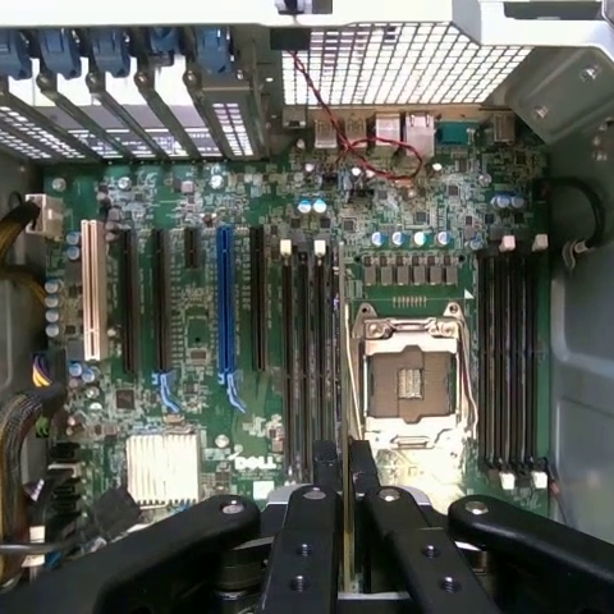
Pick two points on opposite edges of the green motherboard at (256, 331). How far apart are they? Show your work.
Real size ≈ 31.3 cm
Edges: (50, 335), (546, 327)
Size in the image = √((546 - 50)² + (335 - 327)²) = 496 px
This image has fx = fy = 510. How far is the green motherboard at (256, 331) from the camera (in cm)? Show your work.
Distance from the camera = focal length · real size / size in the image = 510 · 31.3 / 496 = 32.2 cm
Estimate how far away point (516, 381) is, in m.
0.320
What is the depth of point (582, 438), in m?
0.290
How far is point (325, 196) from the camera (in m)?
0.319
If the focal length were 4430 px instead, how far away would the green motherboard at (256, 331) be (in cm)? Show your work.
Distance from the camera = focal length · real size / size in the image = 4430 · 31.3 / 496 = 279.6 cm
